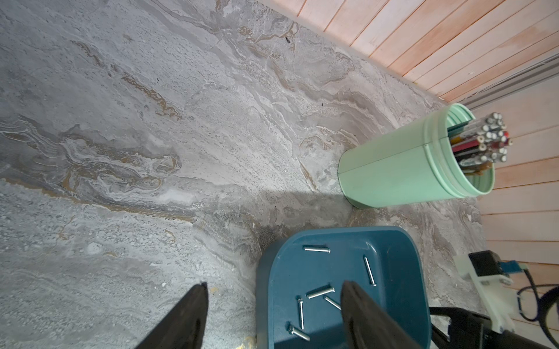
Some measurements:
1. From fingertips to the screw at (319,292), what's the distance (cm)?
20.6 centimeters
